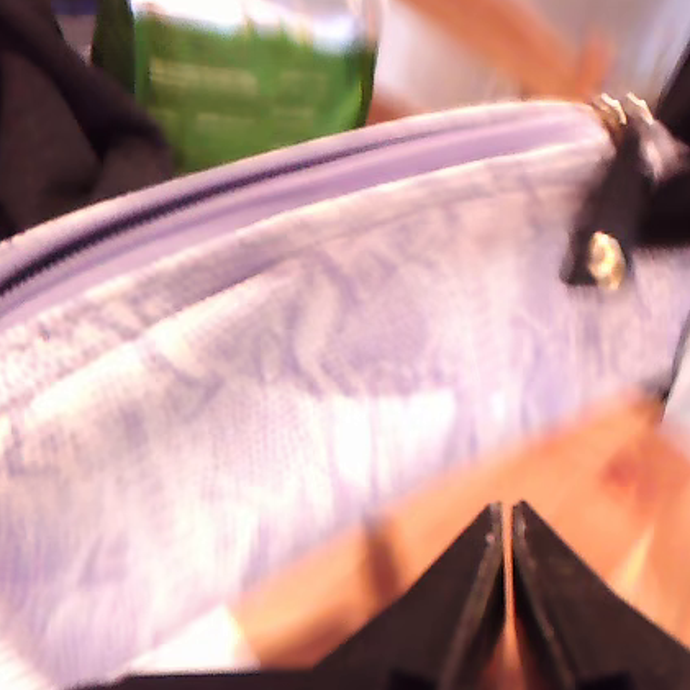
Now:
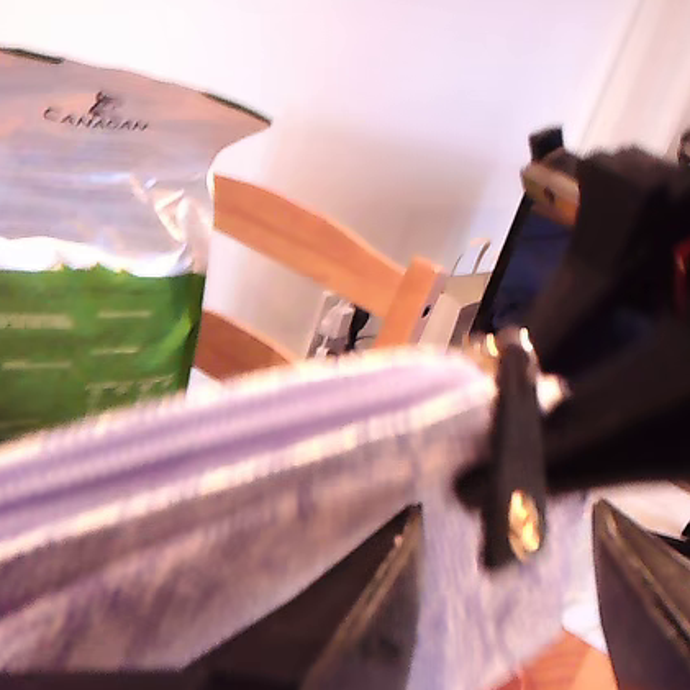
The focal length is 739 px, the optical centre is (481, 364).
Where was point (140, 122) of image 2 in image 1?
out of view
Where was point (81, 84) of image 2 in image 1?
out of view
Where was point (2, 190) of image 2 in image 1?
out of view
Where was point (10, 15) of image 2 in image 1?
out of view
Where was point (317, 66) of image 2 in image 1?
out of view
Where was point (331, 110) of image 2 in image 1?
out of view
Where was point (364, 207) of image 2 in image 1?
out of view
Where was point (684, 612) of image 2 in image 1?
on the gripper
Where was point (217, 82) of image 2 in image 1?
out of view
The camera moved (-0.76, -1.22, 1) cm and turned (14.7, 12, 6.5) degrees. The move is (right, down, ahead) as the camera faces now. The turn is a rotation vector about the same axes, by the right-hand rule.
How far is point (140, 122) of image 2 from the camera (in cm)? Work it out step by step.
In image 1: out of view, so can't triangulate
Depth ≈ 46.5 cm
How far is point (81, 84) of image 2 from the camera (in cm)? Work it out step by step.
In image 1: out of view, so can't triangulate
Depth ≈ 41.8 cm
